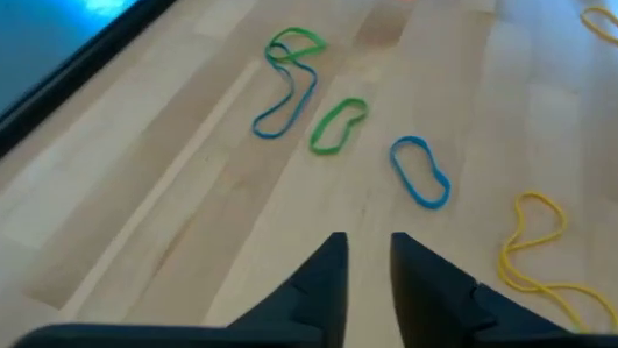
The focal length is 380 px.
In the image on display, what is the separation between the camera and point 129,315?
0.247 meters

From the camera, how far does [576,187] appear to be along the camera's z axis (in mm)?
292

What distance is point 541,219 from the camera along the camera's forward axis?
27.7cm

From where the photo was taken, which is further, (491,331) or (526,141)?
(526,141)

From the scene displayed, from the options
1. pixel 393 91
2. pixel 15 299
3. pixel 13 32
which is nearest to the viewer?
pixel 15 299

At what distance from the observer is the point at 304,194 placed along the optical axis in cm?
29.9

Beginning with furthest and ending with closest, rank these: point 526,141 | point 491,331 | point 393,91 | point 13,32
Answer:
point 13,32, point 393,91, point 526,141, point 491,331

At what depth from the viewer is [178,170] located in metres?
0.319

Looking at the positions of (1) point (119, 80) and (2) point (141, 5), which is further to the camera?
(2) point (141, 5)

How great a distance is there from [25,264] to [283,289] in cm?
28.6

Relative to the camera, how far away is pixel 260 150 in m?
0.330

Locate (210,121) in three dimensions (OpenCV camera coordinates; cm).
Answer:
(-9.1, -4.8, 35.3)

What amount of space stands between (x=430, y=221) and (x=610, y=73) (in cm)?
27.7

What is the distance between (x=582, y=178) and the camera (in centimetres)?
29.8

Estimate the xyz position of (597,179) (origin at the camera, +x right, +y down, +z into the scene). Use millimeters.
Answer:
(236, 5, 296)

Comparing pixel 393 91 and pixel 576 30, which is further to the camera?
pixel 576 30

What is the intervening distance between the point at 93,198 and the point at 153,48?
0.200m

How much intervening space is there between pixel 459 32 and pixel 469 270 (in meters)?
0.294

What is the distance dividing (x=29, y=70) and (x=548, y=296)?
19.83 inches

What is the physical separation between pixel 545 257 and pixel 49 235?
14.32 inches

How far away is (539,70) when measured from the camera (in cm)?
38.3

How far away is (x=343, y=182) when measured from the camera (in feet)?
1.003

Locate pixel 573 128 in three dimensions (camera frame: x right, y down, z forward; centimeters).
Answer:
(24.0, -4.1, 33.2)
